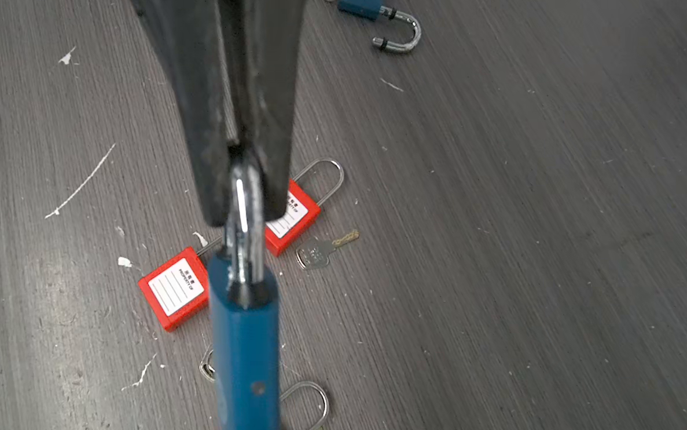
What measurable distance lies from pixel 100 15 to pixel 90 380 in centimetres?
30.7

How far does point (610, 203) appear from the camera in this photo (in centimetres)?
38.4

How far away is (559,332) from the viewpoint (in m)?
0.331

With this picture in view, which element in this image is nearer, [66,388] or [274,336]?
[274,336]

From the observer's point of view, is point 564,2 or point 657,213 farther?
point 564,2

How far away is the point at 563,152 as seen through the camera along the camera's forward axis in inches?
15.47

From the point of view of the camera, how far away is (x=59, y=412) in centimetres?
21.7

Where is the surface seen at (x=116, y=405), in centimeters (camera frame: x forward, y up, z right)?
(22.9, -12.2, -15.3)

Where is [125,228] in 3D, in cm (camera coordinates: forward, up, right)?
(27.2, -0.9, -16.8)

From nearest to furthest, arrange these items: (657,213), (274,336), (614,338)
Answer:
(274,336) < (614,338) < (657,213)

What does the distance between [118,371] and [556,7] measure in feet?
1.645

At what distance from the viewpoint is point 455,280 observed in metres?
0.325

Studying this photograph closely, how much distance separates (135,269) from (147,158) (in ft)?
0.292

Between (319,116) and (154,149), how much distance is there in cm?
14.3

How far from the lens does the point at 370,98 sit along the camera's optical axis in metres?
0.368

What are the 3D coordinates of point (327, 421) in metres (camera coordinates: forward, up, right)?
(0.262, -0.132, -0.012)

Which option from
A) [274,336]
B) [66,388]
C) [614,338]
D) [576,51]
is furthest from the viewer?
[576,51]

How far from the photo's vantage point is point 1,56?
296 millimetres

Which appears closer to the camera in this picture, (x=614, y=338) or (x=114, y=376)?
(x=114, y=376)

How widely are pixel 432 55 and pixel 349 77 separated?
0.082 m

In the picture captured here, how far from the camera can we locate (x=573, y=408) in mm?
312

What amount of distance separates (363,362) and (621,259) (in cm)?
22.2

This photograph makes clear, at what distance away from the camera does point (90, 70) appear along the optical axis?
0.313 m
